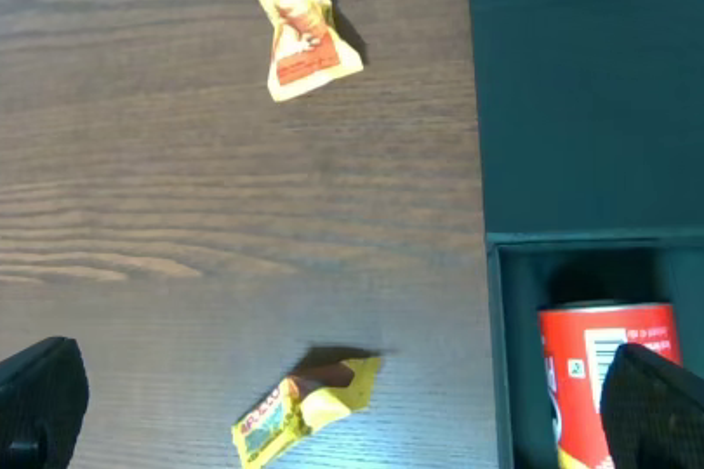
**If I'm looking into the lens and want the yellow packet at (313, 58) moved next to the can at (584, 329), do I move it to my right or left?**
left

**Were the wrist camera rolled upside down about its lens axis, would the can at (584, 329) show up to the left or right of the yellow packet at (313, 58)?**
left

